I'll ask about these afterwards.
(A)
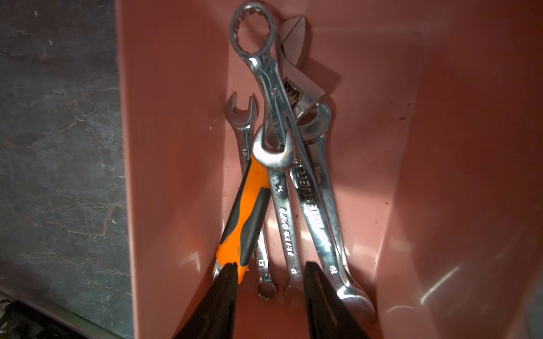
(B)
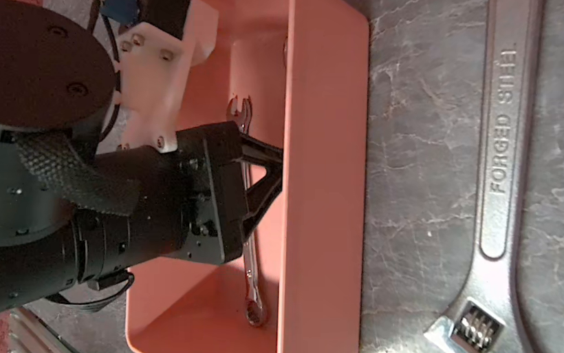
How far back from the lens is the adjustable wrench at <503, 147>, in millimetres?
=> 238
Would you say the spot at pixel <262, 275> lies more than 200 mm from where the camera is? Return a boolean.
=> true
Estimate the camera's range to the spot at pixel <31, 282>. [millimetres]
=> 199
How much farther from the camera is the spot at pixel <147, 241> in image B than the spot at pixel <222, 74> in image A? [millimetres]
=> 86
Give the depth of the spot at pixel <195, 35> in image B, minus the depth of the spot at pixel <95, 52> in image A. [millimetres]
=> 80
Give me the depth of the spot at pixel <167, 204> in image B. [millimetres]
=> 239
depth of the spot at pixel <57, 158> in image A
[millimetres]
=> 226
